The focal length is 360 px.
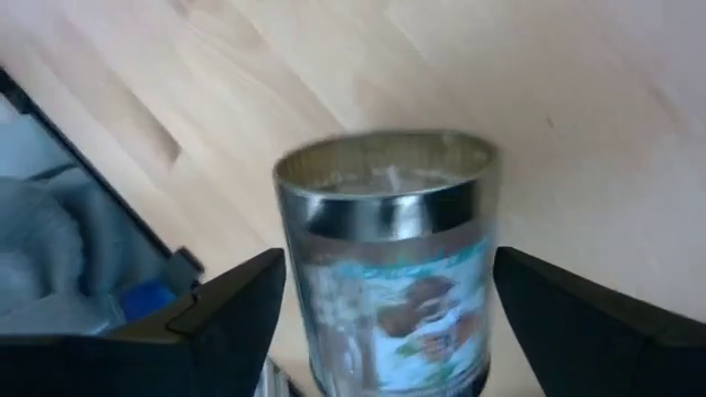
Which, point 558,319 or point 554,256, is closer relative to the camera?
point 558,319

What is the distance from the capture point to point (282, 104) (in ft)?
0.552

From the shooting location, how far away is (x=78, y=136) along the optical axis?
256mm

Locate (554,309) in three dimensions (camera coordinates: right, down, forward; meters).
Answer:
(0.044, 0.024, 0.079)

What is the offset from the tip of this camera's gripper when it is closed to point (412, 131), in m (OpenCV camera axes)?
(0.013, -0.047, 0.037)

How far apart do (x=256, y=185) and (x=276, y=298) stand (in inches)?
4.43

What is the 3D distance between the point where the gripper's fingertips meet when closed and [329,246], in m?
0.030

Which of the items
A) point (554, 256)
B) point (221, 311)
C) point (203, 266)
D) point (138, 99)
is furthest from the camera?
point (203, 266)

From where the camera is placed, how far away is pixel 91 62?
0.707 ft

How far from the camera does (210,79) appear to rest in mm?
181

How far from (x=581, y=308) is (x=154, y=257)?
0.279 metres

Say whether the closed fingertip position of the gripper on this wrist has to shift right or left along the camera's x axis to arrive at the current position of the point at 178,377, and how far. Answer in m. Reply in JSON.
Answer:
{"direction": "left", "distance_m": 0.038}

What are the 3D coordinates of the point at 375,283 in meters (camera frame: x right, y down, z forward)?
(0.005, 0.019, 0.085)

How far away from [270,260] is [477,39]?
0.100 meters

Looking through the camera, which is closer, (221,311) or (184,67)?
(221,311)

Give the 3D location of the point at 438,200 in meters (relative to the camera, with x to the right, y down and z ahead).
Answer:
(0.019, -0.001, 0.081)

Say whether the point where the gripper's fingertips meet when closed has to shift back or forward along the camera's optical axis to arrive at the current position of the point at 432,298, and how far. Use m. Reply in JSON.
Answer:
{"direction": "back", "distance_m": 0.022}

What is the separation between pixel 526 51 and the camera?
0.118m

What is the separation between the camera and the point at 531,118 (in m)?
0.126

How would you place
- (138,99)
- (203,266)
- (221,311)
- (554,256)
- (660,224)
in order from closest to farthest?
1. (221,311)
2. (660,224)
3. (554,256)
4. (138,99)
5. (203,266)

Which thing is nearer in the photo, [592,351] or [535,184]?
[592,351]

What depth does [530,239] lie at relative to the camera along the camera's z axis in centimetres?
14.4

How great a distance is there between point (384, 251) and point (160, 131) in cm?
18.9

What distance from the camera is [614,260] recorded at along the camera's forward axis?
13.3 centimetres

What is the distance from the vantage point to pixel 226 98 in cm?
18.2

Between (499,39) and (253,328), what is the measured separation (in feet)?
0.383

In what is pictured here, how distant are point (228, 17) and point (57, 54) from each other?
14.7 centimetres
